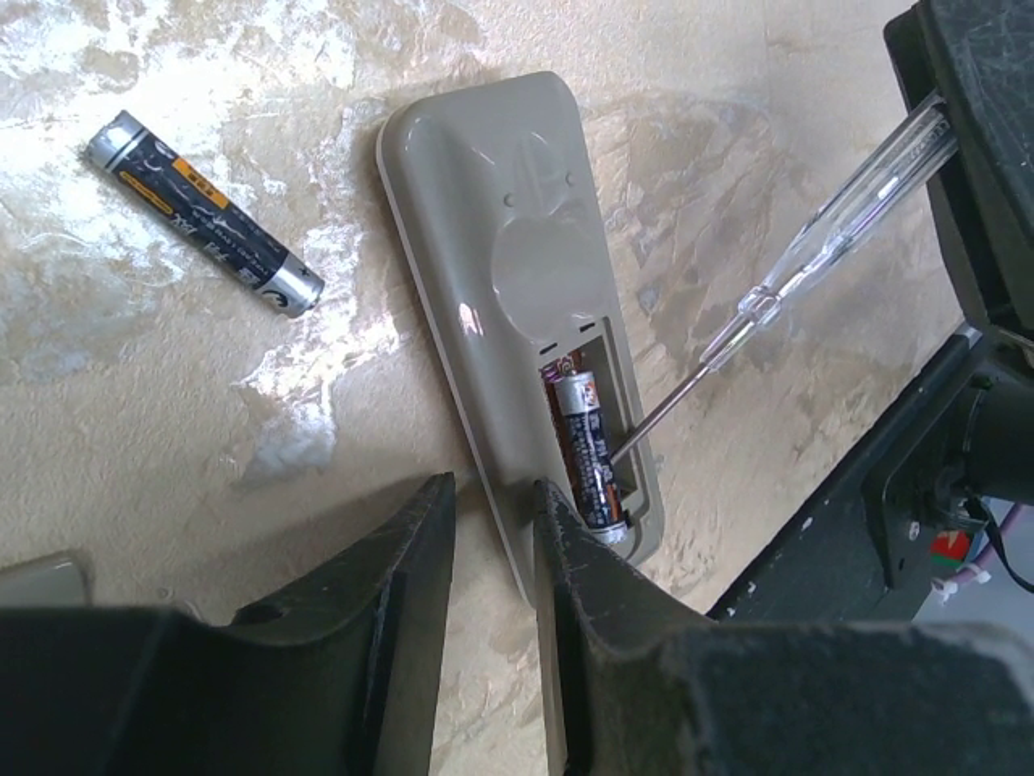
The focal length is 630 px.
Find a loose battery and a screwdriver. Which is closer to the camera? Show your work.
Loose battery: at (202, 212), depth ≈ 10.6 cm
Screwdriver: at (808, 243), depth ≈ 15.8 cm
Compare the depths: 10.6 < 15.8
Closer: loose battery
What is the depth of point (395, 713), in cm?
8.2
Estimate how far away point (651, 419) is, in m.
0.164
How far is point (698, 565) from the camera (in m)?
0.227
